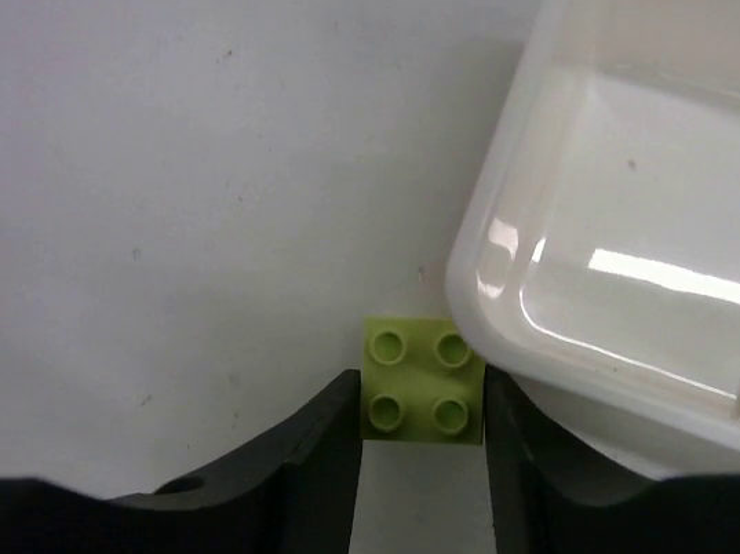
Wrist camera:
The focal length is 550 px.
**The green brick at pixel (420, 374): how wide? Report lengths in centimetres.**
3.0 cm

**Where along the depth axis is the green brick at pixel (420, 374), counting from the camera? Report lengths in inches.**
5.4 in

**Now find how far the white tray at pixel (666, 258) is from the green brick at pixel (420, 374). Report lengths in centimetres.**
7.4 cm

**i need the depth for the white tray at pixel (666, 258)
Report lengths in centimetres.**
14.8 cm

